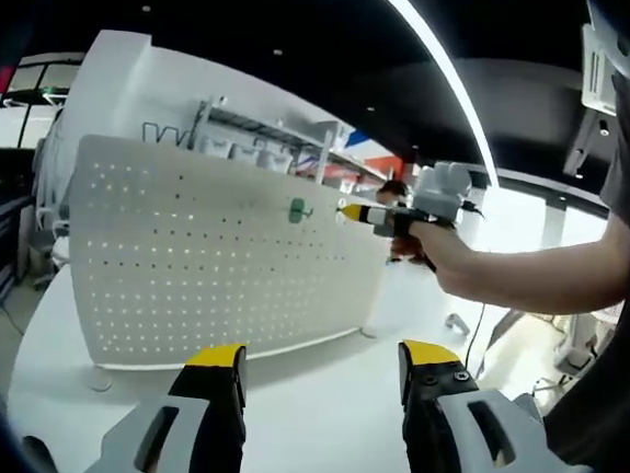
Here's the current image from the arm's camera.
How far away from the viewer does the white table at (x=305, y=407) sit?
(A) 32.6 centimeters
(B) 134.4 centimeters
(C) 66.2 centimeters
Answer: A
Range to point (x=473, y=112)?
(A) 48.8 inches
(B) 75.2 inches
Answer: B
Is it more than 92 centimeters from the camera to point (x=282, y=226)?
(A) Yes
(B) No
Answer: B
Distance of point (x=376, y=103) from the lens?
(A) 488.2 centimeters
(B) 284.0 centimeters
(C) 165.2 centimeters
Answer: B
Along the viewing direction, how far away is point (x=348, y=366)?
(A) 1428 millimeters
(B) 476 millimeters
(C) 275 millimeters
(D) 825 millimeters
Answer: B
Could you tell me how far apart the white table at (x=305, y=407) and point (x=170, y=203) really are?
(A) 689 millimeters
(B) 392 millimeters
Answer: B
